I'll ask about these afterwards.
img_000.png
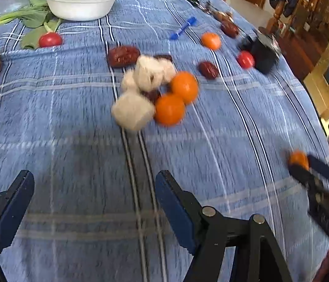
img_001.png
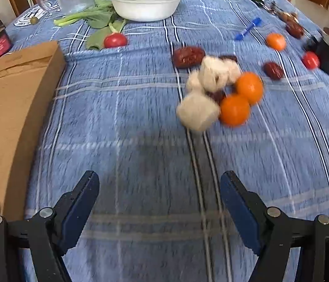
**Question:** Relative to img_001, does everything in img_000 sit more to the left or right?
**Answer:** left

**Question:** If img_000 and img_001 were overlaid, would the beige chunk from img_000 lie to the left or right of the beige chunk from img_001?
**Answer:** left

